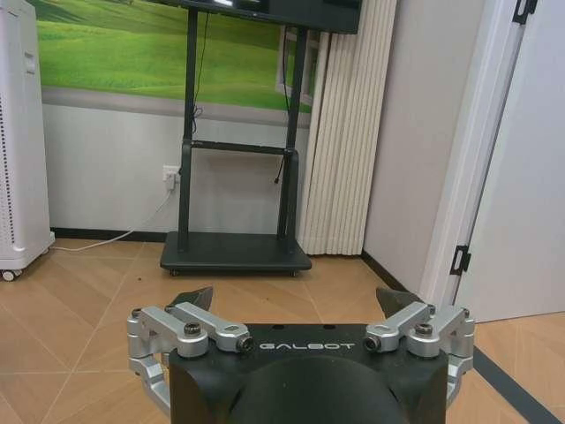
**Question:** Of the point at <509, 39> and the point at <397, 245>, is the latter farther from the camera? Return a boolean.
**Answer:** true

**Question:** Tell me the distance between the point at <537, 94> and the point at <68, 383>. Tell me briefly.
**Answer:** My estimate is 1.73 metres.

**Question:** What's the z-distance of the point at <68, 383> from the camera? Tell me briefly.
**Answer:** Roughly 0.90 metres.

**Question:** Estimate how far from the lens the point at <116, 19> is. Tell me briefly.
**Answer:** The depth is 1.59 metres.

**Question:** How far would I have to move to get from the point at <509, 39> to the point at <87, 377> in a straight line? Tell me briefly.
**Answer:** ~1.68 metres

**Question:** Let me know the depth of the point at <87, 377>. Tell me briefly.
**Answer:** Its depth is about 0.93 metres.

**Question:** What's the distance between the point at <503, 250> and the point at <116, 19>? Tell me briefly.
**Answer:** About 1.97 metres apart.

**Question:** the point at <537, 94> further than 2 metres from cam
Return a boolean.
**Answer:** false

